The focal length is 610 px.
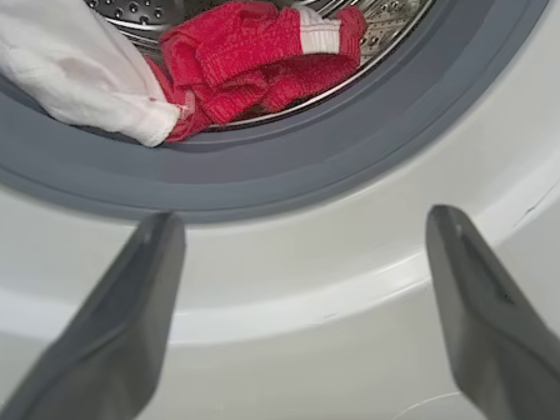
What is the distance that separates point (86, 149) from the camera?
1.111 ft

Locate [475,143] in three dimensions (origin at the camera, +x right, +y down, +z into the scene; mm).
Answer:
(109, -37, 331)

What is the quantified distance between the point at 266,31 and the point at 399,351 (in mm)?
228

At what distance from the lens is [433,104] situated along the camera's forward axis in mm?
309

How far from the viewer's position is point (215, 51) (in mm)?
359

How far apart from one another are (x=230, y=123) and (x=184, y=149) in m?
0.037

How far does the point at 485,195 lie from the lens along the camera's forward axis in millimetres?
351

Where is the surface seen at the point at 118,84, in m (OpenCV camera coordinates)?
(-0.093, -0.072, 0.354)

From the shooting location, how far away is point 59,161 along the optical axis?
1.046ft

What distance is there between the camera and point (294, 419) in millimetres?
450

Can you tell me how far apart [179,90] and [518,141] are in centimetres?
20.3

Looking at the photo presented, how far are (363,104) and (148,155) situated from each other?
0.408 feet

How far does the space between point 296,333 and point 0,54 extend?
0.231 meters

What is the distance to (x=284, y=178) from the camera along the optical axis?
1.081ft

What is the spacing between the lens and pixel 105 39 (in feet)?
1.164

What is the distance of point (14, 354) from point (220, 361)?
0.118 metres

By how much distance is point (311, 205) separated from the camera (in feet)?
1.136

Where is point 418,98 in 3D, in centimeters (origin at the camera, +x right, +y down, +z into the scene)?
(7.2, -5.8, 30.9)
